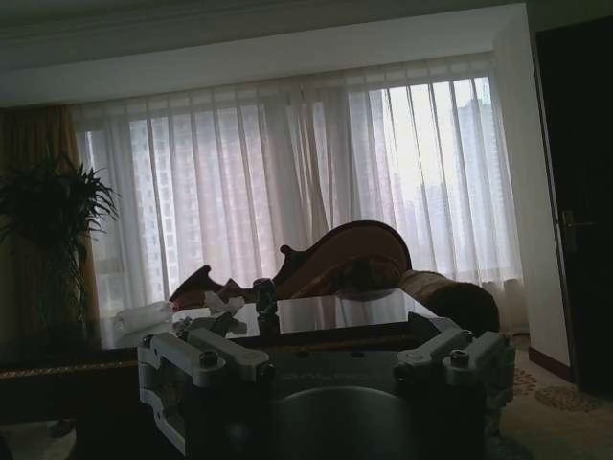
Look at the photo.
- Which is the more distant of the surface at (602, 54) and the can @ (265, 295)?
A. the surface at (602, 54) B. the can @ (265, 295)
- A.
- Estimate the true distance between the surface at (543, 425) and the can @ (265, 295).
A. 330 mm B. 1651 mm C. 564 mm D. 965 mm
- B.
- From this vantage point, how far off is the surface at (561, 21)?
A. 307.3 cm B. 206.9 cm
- B.
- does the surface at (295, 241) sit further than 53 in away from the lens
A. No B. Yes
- B.
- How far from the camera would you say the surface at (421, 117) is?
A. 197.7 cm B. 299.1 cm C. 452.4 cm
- B.
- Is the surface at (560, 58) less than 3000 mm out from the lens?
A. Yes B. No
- A.
